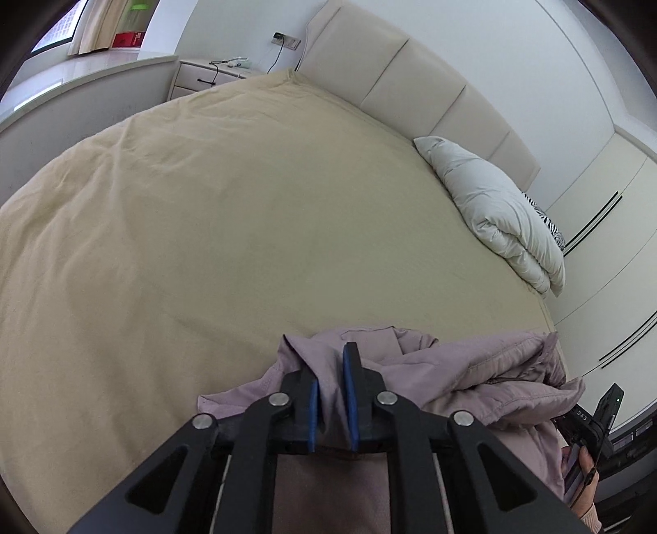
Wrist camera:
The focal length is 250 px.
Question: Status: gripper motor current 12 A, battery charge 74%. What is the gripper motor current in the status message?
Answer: 12 A

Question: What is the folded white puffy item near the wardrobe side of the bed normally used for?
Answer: It is bedding, normally used to keep someone warm or comfortable while they sleep.

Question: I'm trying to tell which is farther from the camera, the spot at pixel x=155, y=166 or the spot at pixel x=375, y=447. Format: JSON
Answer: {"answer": "spot at pixel x=155, y=166"}

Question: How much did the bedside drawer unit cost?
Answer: The photo can't show its price.

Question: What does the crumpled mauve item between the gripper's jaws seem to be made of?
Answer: It seems to be made of soft woven fabric.

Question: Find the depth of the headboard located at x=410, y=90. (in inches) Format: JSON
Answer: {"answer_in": 39.0}

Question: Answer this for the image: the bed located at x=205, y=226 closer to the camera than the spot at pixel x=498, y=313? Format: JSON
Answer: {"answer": true}

